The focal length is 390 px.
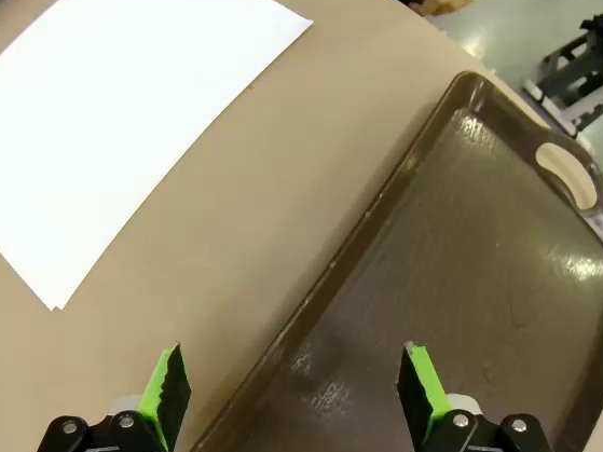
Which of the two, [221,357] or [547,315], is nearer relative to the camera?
[221,357]

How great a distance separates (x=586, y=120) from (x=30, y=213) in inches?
83.36

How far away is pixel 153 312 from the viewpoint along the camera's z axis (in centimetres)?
23.4

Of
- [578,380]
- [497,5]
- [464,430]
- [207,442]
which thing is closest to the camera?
[464,430]

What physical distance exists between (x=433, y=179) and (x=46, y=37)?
1.133ft

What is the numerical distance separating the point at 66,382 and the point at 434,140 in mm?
316

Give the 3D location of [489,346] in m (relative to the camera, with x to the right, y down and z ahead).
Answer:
(0.143, 0.091, 0.263)

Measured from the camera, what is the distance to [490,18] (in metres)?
1.62

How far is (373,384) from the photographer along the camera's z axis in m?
0.24

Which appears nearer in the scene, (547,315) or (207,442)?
(207,442)

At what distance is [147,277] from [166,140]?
0.10 metres

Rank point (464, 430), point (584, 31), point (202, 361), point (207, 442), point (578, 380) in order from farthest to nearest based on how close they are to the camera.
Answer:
1. point (584, 31)
2. point (578, 380)
3. point (202, 361)
4. point (207, 442)
5. point (464, 430)

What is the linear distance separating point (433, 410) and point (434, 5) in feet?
1.83

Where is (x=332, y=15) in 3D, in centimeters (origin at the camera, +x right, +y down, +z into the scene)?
(2.8, -18.4, 30.7)

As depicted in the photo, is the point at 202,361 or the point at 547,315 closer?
the point at 202,361

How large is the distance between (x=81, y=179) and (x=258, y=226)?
131mm

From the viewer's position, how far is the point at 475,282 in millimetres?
271

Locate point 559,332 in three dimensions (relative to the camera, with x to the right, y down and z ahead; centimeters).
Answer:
(22.5, 9.1, 27.8)

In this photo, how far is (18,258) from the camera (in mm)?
223

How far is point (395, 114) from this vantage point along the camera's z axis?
29.5 cm

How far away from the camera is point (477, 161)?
0.29m

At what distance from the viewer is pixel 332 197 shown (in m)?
0.27

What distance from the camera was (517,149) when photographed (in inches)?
11.97
